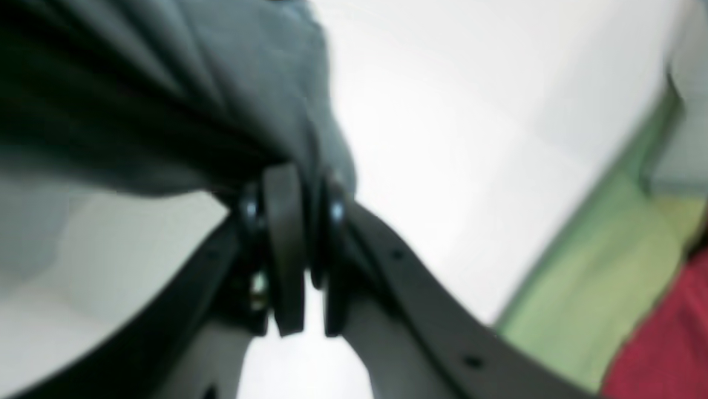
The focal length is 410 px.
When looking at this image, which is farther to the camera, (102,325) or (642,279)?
(642,279)

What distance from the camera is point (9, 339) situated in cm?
16.9

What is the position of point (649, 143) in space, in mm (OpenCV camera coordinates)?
(292, -55, 444)

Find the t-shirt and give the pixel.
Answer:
[90,67]

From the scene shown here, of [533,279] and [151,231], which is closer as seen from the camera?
[151,231]

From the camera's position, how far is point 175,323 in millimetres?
61

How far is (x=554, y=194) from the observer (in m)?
0.38

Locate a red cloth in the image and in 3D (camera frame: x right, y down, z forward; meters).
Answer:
(684, 325), at (0.387, 0.150, 0.515)

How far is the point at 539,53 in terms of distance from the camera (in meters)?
0.34

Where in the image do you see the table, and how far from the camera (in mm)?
(461, 102), 304 mm

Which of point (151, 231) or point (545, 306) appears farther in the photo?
point (545, 306)

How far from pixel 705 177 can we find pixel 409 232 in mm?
301

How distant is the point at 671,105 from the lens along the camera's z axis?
0.46 meters

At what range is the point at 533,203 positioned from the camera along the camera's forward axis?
36.5cm

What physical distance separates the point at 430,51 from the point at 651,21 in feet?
0.94

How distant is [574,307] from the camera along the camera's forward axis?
0.41m

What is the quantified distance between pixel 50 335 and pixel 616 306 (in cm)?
49.8

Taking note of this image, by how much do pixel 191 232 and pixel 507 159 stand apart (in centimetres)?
24.7

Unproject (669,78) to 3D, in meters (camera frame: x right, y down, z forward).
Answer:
(0.320, -0.123, 0.460)

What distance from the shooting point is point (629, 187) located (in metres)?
0.43
